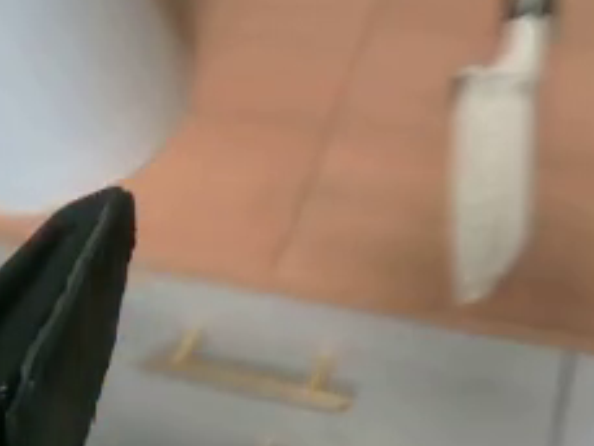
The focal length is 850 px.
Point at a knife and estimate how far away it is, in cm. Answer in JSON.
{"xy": [496, 128], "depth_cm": 46.6}
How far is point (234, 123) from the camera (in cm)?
50.1
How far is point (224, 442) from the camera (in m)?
0.861
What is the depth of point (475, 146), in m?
0.464
